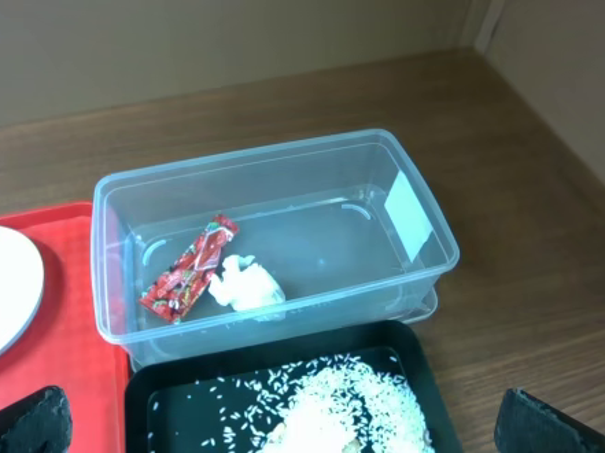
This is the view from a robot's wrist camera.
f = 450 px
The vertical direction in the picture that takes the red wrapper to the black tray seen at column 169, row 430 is down.
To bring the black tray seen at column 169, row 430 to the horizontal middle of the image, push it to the right.
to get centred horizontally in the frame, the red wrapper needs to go right.
